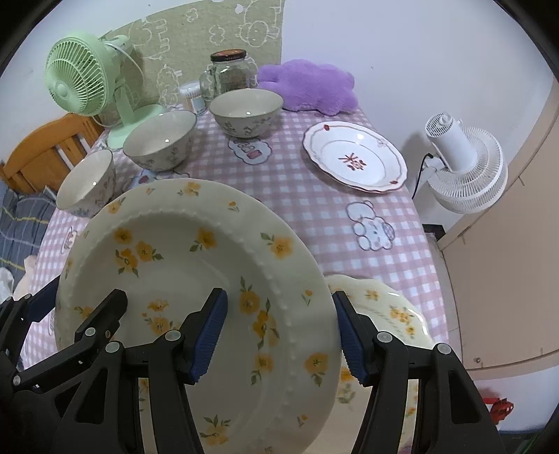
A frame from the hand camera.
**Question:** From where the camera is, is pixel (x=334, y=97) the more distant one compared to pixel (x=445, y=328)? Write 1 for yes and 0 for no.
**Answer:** 1

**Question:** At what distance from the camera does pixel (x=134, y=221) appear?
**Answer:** ~0.118 metres

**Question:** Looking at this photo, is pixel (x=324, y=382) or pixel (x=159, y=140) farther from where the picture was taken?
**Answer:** pixel (x=159, y=140)

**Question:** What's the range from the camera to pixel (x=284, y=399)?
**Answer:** ~0.081 metres

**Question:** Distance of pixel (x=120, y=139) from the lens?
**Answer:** ~0.352 metres

